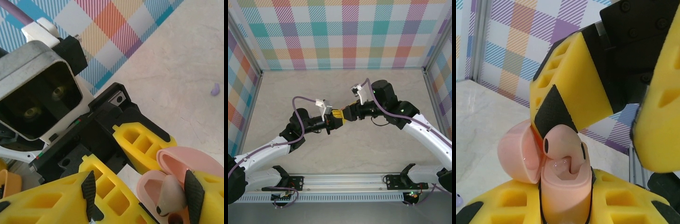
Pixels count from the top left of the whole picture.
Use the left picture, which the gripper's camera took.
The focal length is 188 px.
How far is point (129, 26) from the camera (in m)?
0.69
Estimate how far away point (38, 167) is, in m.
0.12
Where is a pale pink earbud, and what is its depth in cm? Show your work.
Location: (170, 197)
Edges: (163, 181), (173, 211)
Size in pixels = √((173 − 163)² + (211 − 181)²) = 32 px
Physical size ≈ 1.5 cm
Distance = focal length × physical size ÷ size in pixels = 188 × 1.5 ÷ 32 = 8.8 cm
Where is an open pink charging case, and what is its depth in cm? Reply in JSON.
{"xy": [149, 186], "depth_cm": 10.3}
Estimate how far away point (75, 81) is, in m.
0.11
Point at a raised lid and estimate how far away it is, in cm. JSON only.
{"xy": [196, 159], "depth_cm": 9.3}
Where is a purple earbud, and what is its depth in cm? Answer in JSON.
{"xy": [216, 89], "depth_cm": 43.0}
